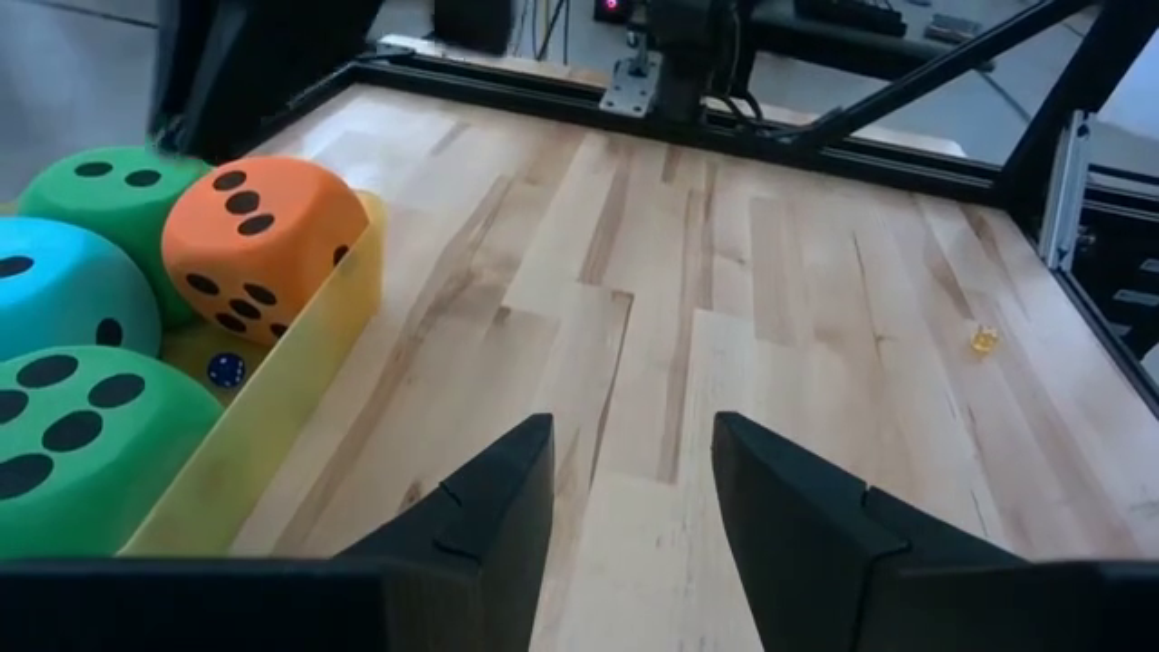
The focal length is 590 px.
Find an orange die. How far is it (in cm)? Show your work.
Location: (267, 220)
Edge pixels: (197, 309), (311, 164)
Size in pixels = sqrt((311 - 197)^2 + (309 - 164)^2) = 184 px
Actual size ≈ 10.0 cm
Distance from the camera = focal length * actual size / size in pixels = 590 * 10.0 / 184 = 32.1 cm
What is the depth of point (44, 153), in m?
2.10
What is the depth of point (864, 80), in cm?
91.9
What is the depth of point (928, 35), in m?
0.89
